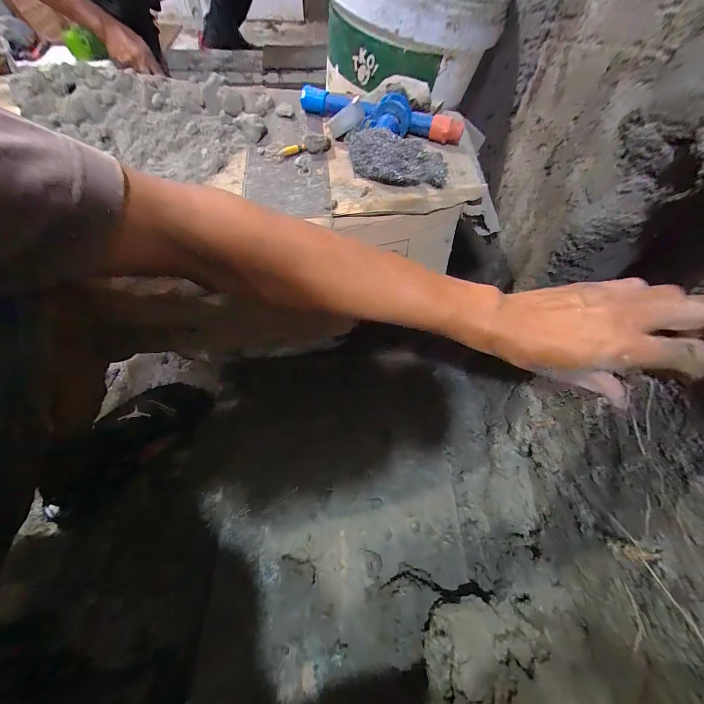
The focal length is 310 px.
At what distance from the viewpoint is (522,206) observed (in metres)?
0.481

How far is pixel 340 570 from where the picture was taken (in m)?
0.455

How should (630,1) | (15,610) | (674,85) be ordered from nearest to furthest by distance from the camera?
(674,85) → (630,1) → (15,610)

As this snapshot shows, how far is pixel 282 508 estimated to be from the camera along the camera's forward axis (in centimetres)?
49.5

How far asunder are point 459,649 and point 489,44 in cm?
87.1

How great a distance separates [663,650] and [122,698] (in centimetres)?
56.7

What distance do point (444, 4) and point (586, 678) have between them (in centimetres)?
84.2

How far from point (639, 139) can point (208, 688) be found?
2.342 feet

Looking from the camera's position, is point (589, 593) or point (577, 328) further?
point (589, 593)

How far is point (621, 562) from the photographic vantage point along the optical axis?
0.304 m

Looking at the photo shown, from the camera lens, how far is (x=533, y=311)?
9.57 inches

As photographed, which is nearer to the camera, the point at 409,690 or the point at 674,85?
the point at 674,85

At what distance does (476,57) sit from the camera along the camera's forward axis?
49.7cm

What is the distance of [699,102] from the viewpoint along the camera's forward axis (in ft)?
0.634

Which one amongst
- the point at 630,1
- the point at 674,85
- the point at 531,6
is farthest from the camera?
the point at 531,6

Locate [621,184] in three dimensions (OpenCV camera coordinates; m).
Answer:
(0.218, -0.135, 0.247)

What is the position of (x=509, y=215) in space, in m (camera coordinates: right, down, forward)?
(0.266, -0.230, 0.516)

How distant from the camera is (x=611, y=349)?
206 mm

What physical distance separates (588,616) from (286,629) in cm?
37.0

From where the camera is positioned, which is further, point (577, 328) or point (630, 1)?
point (630, 1)

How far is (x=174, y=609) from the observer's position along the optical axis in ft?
1.381

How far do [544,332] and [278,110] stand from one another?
43.1cm

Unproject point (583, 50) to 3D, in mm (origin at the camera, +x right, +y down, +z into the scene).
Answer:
(276, -360, 365)
